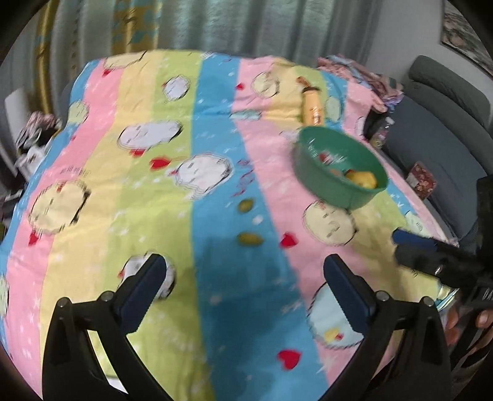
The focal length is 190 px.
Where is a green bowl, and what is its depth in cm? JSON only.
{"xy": [341, 192], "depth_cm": 28.5}
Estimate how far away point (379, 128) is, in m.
0.642
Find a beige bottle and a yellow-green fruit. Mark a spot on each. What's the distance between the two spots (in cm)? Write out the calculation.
Beige bottle: at (314, 116), depth ≈ 53.4 cm
Yellow-green fruit: at (245, 238), depth ≈ 24.7 cm
Difference in the image plane ≈ 38.8 cm
Depth difference = 53.4 − 24.7 = 28.7 cm
Total distance = √(difference in the image plane² + depth difference²) = √(38.8² + 28.7²) = 48.3 cm
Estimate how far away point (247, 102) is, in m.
0.529
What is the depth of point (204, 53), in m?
0.453
